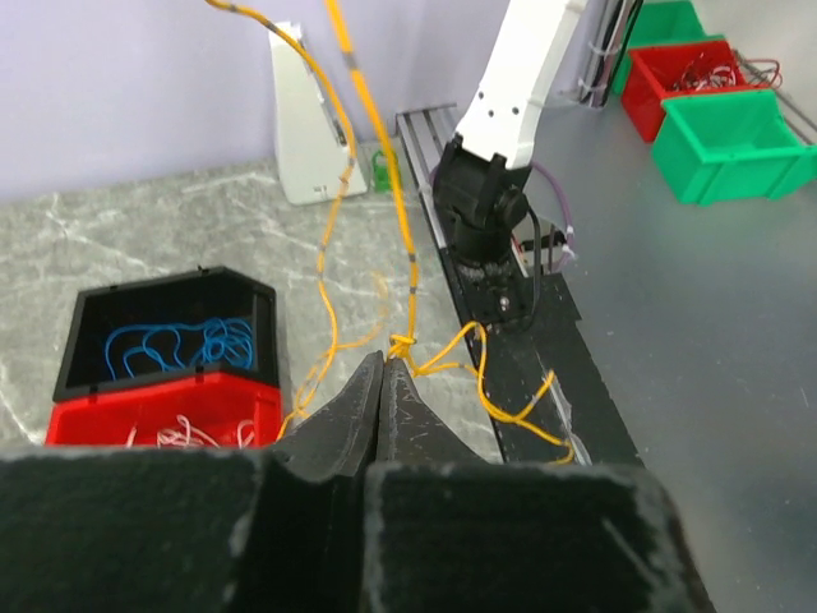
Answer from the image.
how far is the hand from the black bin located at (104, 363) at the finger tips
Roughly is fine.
44cm, roughly.

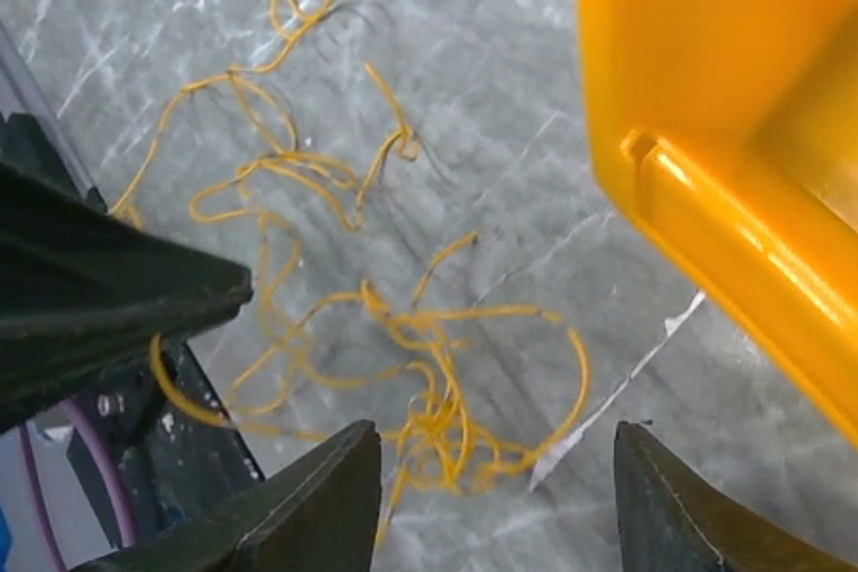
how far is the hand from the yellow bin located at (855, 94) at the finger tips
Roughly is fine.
11cm, roughly.

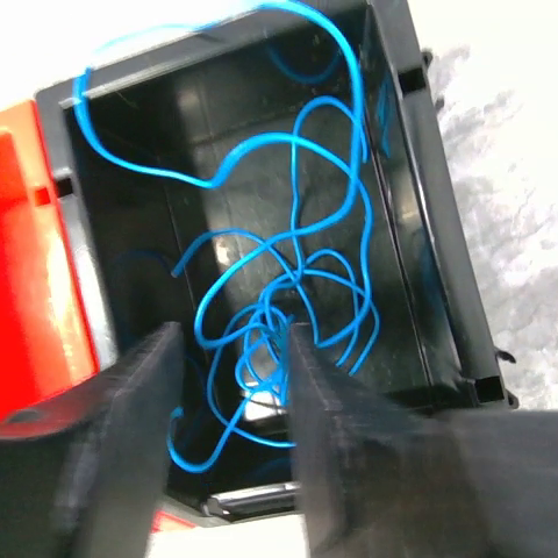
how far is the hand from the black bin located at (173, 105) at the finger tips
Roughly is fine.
9cm, roughly.

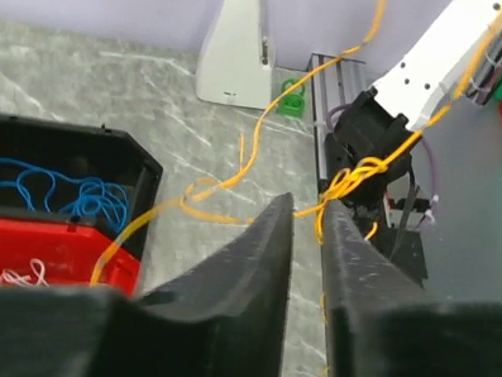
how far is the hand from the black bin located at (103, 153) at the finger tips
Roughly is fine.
44cm, roughly.

